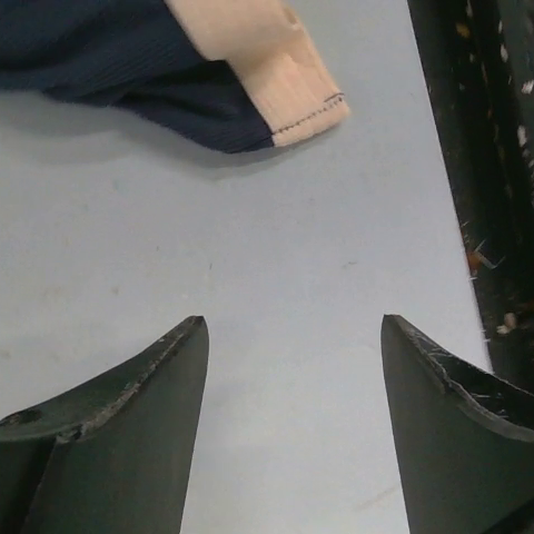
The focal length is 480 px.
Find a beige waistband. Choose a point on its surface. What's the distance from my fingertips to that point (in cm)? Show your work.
Where the fingertips would meet: pixel (293, 329), depth ≈ 14.9 cm
Beige waistband: pixel (247, 32), depth ≈ 19.4 cm
Ahead = object depth - fingertip depth = 19.4 - 14.9 = 4.5 cm
Right of the fingertips ≈ -1.9 cm
Down from the fingertips ≈ -11.5 cm
Total distance = √(ahead² + right² + down²) = √(4.5² + (-1.9)² + (-11.5)²) = 12.5 cm
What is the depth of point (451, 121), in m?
0.217
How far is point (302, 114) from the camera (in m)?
0.212
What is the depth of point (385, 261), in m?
0.216
